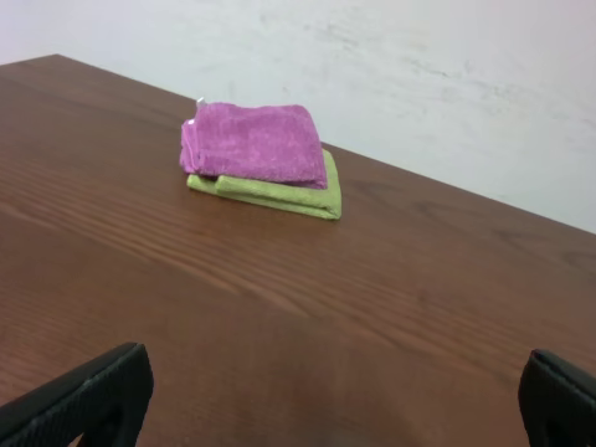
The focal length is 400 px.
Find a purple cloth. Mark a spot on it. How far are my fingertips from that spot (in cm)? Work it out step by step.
Where the fingertips would meet: at (329, 366), depth ≈ 9.5 cm
Purple cloth: at (257, 143), depth ≈ 45.1 cm
Ahead = object depth - fingertip depth = 45.1 - 9.5 = 35.6 cm
Right of the fingertips ≈ -8.4 cm
Down from the fingertips ≈ -12.4 cm
Total distance = sqrt(ahead^2 + right^2 + down^2) = sqrt(35.6^2 + (-8.4)^2 + (-12.4)^2) = 38.6 cm
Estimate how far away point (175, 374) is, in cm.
25.9
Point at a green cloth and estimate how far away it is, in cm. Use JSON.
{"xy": [314, 203], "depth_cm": 44.0}
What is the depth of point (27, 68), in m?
0.570
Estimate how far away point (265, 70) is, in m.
0.623
